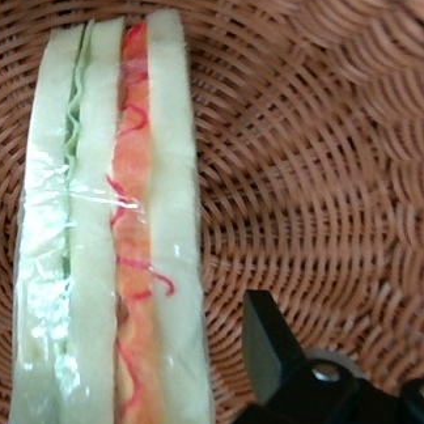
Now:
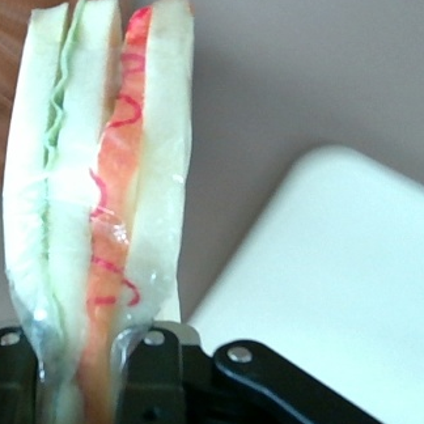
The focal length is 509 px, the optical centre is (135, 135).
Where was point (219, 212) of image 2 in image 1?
out of view
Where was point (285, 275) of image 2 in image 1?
out of view
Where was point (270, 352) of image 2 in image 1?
on the gripper
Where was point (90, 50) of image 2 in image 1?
moved
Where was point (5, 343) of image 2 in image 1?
on the gripper
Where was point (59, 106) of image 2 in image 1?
moved
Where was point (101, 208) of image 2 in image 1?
moved
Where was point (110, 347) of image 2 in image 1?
moved
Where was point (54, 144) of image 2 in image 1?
moved
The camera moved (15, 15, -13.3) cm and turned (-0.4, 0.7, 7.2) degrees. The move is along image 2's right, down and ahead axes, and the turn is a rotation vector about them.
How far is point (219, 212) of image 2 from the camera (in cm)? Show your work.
In image 1: out of view, so can't triangulate
Depth ≈ 40.7 cm
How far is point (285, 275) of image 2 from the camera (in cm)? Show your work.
In image 1: out of view, so can't triangulate
Depth ≈ 42.1 cm
